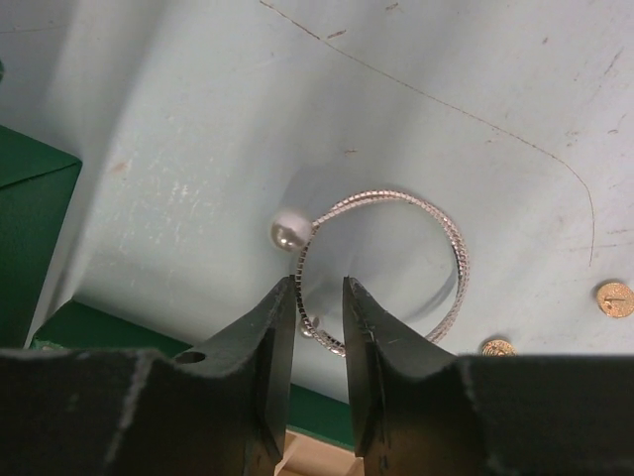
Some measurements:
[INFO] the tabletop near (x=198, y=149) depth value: 13 cm.
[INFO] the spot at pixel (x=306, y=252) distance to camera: 15 cm.
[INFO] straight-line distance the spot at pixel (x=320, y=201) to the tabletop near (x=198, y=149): 5 cm.
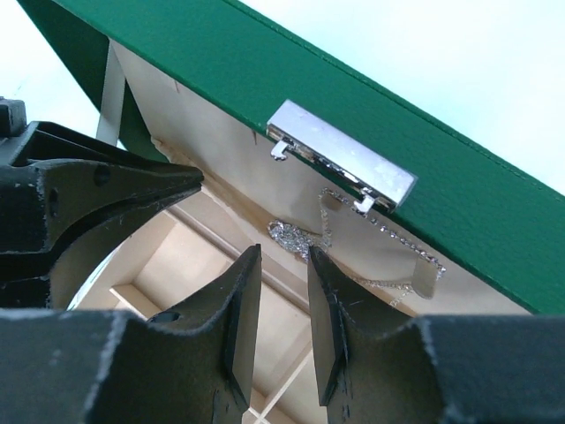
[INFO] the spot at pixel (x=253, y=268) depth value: 12 cm.
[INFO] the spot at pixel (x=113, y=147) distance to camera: 18 cm.
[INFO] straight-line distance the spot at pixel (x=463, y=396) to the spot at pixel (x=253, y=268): 9 cm.
